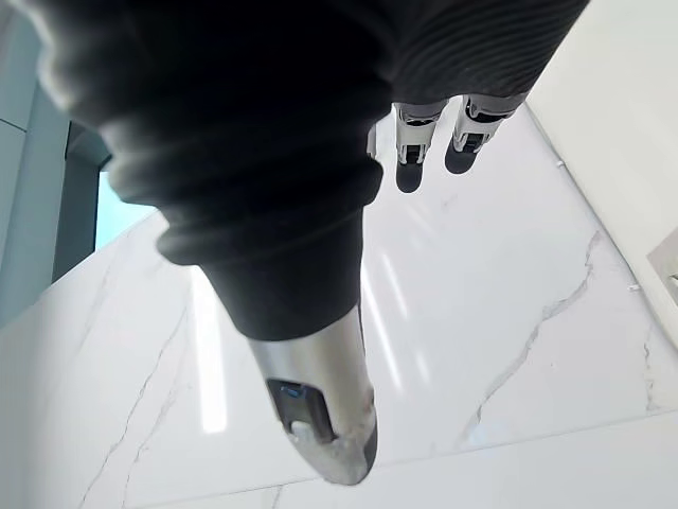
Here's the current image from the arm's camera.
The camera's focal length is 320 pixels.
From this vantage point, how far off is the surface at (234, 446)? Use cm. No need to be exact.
68 cm
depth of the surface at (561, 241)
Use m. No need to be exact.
0.46 m
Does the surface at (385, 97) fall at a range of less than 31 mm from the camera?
no
